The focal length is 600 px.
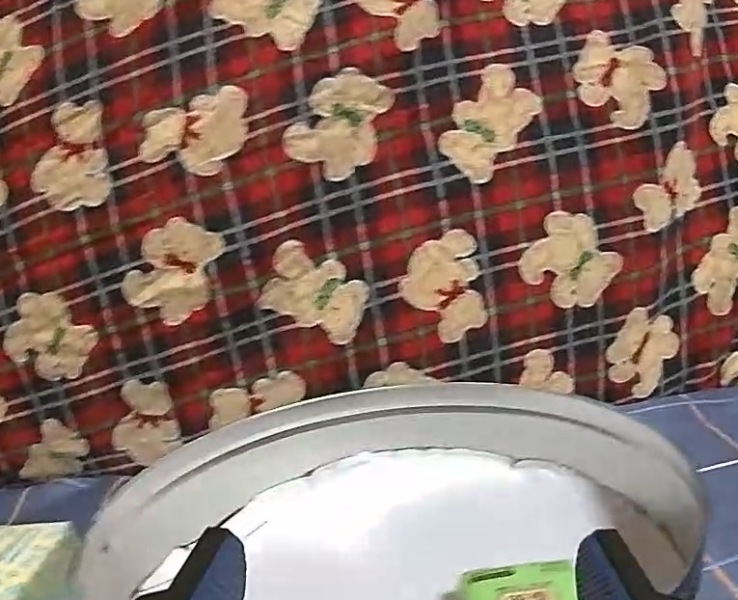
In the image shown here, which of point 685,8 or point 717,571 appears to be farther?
point 685,8

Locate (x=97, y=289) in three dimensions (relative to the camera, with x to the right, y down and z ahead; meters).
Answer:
(-0.192, -0.012, 0.390)

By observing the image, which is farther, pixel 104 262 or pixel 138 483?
pixel 104 262

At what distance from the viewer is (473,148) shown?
0.40m

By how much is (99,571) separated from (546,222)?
1.170 ft

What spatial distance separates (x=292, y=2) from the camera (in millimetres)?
367

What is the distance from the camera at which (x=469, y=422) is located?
359 mm

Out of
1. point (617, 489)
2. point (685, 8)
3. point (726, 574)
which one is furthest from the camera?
point (685, 8)

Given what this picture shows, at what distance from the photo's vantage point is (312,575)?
27.8 centimetres

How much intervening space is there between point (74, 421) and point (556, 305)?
377mm

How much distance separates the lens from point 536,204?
0.41m

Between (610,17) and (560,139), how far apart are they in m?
0.11

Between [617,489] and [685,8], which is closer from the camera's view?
[617,489]

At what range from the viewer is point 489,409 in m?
0.35

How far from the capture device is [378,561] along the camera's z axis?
28.0 centimetres

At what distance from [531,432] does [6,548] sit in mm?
300

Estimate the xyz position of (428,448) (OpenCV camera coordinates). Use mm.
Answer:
(38, 94, 369)

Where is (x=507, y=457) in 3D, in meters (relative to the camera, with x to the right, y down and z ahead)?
(0.086, 0.096, 0.349)

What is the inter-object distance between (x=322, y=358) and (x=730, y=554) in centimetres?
29.8

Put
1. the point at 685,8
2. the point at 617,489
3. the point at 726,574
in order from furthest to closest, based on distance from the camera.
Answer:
1. the point at 685,8
2. the point at 617,489
3. the point at 726,574

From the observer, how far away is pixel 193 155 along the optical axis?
379 millimetres

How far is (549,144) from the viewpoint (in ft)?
1.32

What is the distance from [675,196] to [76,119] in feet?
1.42
